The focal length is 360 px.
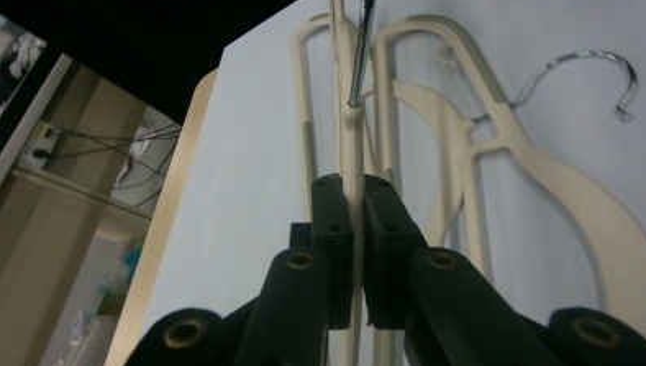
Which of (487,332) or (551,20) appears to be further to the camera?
(551,20)

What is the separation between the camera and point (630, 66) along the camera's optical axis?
0.597 ft

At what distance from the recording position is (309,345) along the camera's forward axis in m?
0.051

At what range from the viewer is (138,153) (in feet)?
5.706

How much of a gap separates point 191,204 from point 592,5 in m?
0.377

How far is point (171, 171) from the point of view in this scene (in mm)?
506

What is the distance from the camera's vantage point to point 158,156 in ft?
6.634

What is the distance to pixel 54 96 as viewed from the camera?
1357mm

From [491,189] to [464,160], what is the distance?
25 millimetres

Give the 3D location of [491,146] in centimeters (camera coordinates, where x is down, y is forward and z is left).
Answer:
(-2.1, 21.0, -9.9)

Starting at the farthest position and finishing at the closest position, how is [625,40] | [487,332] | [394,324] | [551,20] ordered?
1. [551,20]
2. [625,40]
3. [394,324]
4. [487,332]

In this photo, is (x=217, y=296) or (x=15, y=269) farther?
(x=15, y=269)

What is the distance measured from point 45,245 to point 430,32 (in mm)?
1577

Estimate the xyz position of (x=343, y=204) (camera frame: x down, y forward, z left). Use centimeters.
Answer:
(0.6, 9.4, -0.5)

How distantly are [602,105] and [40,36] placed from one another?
137.5 cm

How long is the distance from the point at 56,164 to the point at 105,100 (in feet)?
1.100

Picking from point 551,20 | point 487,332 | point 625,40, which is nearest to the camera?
point 487,332

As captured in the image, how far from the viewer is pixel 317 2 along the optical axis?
0.403 meters

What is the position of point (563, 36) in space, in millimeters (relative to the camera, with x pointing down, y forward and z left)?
(-87, 212, -144)

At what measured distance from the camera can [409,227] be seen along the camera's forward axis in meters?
0.080

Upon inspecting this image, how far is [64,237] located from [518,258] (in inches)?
64.42

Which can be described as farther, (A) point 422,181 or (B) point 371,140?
(B) point 371,140

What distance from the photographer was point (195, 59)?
50.23 inches
